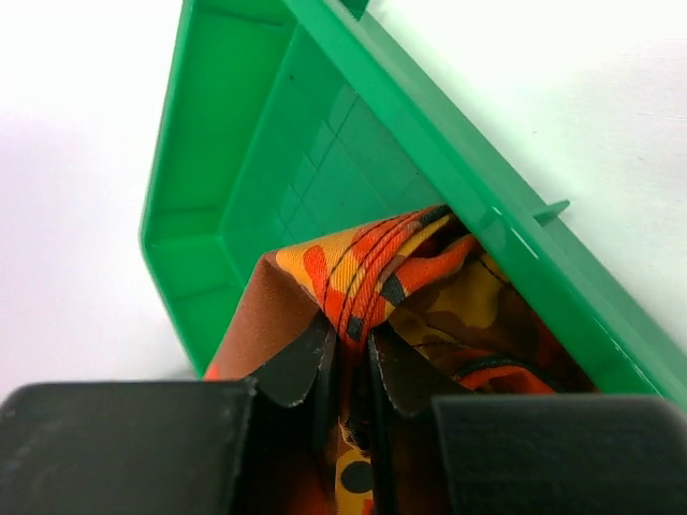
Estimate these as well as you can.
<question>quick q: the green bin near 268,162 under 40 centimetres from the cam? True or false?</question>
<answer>True.</answer>
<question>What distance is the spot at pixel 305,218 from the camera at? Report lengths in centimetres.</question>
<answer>26.4</answer>
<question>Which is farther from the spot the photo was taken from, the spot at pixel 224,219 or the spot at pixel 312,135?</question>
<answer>spot at pixel 224,219</answer>
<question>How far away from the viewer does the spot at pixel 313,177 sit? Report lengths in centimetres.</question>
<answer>25.0</answer>
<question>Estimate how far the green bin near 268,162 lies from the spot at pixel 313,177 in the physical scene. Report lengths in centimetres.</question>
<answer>5.0</answer>
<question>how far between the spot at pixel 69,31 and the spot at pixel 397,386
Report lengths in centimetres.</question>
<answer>39.0</answer>
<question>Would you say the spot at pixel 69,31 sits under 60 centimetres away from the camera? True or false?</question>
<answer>True.</answer>
